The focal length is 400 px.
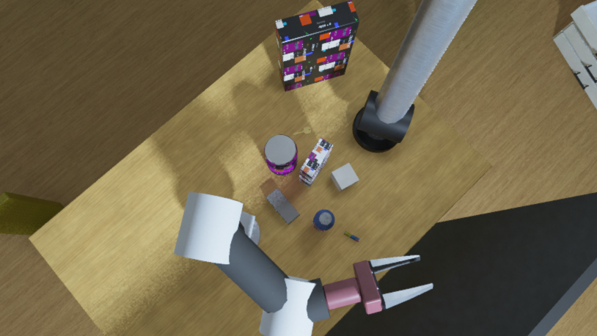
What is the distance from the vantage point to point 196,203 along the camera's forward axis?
664mm

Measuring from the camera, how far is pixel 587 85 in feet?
7.008

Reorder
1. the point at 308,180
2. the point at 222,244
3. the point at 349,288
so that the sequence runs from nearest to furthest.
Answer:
the point at 222,244
the point at 349,288
the point at 308,180

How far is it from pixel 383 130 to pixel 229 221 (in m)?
0.500

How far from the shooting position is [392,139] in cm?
101.6

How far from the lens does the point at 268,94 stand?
1.161 m

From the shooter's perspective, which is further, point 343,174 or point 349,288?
point 343,174

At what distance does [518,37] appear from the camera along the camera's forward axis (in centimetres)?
224.3

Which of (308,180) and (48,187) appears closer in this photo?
(308,180)

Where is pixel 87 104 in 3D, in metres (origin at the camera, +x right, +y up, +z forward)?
(-1.139, 0.343, 2.140)

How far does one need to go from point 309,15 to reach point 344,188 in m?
0.437

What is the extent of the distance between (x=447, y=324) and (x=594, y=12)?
5.910 feet

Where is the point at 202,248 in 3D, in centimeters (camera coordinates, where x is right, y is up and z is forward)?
(-15.6, -13.0, 64.5)

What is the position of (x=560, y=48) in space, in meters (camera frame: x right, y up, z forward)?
(1.449, 0.663, 2.206)

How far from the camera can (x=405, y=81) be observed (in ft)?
2.727

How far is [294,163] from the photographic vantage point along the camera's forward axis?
40.73 inches

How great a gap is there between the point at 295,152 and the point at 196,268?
410 millimetres

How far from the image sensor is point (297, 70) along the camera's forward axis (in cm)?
105.0

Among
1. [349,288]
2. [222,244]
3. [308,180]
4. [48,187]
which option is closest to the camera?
[222,244]

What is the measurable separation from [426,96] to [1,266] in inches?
92.46

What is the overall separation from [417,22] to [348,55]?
351 mm

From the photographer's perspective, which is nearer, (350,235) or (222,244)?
(222,244)

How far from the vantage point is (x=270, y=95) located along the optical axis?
1.160 metres
